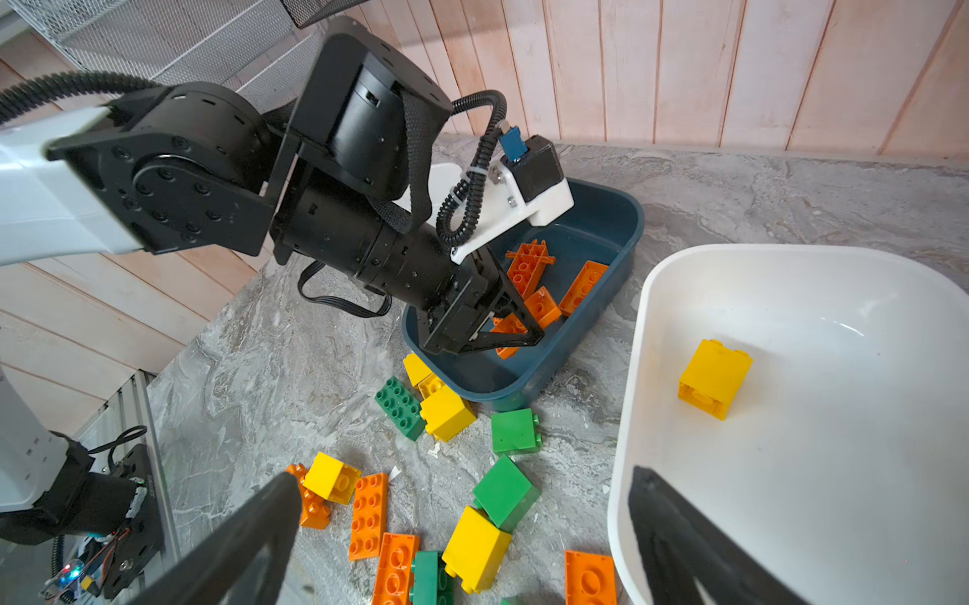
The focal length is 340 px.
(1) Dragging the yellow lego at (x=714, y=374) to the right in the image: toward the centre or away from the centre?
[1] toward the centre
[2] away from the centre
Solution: 2
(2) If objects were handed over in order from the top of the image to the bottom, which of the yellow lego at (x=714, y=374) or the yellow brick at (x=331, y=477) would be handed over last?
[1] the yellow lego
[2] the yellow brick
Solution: 2
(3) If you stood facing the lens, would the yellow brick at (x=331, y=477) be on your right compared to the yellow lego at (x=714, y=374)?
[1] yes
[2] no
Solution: 1
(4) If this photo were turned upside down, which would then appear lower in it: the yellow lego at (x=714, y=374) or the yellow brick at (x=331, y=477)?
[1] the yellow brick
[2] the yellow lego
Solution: 2
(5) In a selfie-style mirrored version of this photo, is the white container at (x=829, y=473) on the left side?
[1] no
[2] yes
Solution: 2
